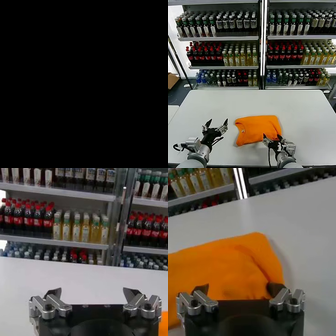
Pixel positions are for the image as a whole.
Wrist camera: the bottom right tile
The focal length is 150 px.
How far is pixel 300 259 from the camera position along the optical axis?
0.295 meters

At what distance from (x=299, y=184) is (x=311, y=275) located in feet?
3.583

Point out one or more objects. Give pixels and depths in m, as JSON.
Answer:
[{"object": "shirt", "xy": [215, 268], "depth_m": 0.293}]

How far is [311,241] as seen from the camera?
0.325 m

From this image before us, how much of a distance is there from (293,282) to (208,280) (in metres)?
0.150

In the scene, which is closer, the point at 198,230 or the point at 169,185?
the point at 198,230

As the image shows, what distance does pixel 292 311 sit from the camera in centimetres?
15.8

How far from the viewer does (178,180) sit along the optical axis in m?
0.997

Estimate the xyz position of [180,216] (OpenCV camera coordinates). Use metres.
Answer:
(-0.282, -0.141, 0.570)

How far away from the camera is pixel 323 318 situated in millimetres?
209

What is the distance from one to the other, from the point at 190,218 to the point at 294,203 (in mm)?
359

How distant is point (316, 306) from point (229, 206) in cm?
44.1

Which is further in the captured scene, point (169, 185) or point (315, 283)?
point (169, 185)

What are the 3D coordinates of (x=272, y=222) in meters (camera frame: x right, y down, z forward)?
(0.053, -0.076, 0.407)

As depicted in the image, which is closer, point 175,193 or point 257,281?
point 257,281

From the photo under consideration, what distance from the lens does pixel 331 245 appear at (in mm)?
307

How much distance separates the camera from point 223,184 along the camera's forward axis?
3.386 ft

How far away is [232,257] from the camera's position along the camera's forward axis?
0.305 m
